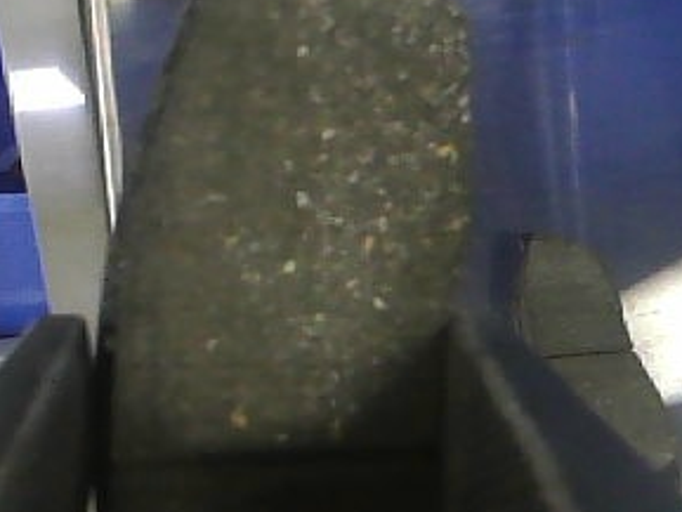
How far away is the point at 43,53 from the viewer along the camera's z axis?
25.14 inches

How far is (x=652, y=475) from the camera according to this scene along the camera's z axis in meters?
0.091

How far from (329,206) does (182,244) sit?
1.4cm

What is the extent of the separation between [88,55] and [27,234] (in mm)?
240

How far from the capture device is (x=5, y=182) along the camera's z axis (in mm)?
886

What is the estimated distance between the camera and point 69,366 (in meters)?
0.107

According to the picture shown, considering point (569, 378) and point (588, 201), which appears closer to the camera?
point (569, 378)

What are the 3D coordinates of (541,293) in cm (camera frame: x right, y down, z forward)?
(6.6, 1.2, 39.8)

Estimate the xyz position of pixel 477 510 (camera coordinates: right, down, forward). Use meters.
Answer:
(0.010, 0.018, 0.087)

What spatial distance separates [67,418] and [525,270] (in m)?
0.316

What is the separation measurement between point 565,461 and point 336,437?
28 mm

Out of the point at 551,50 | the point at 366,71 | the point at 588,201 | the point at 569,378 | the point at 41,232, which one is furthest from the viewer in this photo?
the point at 41,232

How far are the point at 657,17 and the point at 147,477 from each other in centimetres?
48.2

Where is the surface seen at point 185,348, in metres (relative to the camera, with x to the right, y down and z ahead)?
(-0.014, 0.008, 0.107)

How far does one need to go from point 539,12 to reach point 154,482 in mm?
468

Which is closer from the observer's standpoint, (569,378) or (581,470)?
(581,470)

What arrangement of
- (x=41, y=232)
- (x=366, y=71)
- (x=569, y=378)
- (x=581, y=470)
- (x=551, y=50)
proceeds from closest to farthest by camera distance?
1. (x=581, y=470)
2. (x=366, y=71)
3. (x=569, y=378)
4. (x=551, y=50)
5. (x=41, y=232)

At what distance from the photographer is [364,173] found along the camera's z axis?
0.357ft

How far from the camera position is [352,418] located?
110 mm

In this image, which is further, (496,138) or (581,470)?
(496,138)

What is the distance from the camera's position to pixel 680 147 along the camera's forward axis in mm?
466

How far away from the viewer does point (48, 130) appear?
0.680 m

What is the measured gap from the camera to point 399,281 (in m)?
0.111
